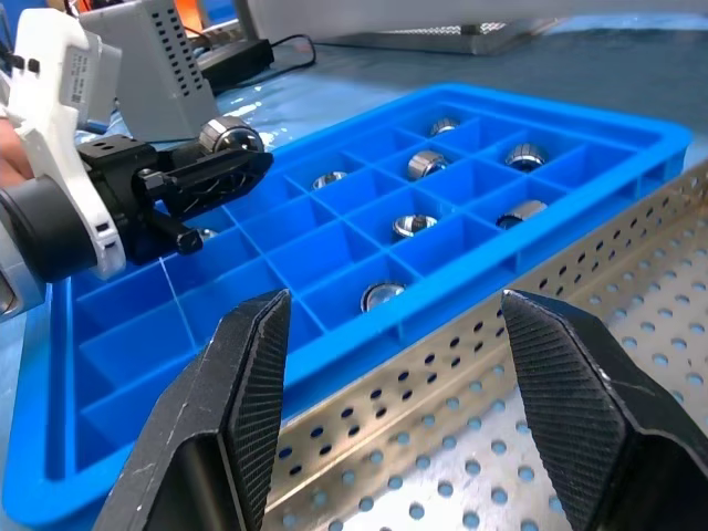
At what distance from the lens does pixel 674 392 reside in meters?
0.188

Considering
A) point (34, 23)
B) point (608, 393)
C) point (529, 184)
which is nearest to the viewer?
point (608, 393)

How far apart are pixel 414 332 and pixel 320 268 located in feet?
0.315

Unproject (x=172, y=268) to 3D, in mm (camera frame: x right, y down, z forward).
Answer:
(-106, 1, 264)

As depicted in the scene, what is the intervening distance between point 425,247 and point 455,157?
11.1cm

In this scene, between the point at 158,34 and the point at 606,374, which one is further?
the point at 158,34

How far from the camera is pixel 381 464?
0.184m

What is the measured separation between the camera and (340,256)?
0.274m

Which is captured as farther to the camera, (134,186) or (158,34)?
(158,34)

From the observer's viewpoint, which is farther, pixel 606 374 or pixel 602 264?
pixel 602 264

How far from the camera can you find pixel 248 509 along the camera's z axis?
67mm

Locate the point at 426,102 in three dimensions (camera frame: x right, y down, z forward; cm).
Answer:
(7.2, -14.7, 38.8)

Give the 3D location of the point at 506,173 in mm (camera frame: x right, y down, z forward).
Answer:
(104, -61, 282)

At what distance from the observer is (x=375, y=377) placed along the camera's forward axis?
17.8cm

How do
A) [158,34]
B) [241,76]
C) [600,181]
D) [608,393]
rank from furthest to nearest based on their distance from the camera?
[241,76] → [158,34] → [600,181] → [608,393]

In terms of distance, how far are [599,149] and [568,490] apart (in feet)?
0.866

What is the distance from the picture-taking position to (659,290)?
0.231m

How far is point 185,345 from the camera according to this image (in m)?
0.234

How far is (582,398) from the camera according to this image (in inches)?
2.79

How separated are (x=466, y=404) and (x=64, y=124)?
0.221 metres

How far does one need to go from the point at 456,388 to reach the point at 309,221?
0.505 ft

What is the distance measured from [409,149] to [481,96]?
0.091 m

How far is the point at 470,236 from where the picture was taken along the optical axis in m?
0.251
